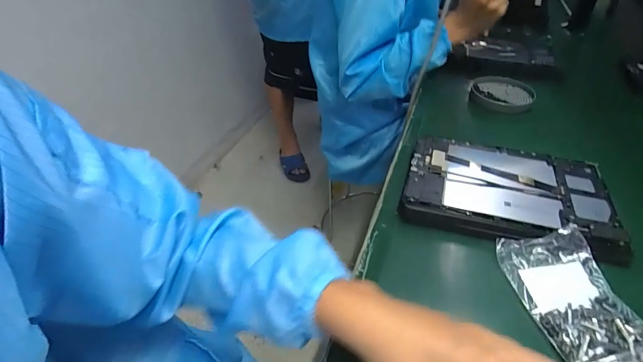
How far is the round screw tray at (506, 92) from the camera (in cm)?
71.1
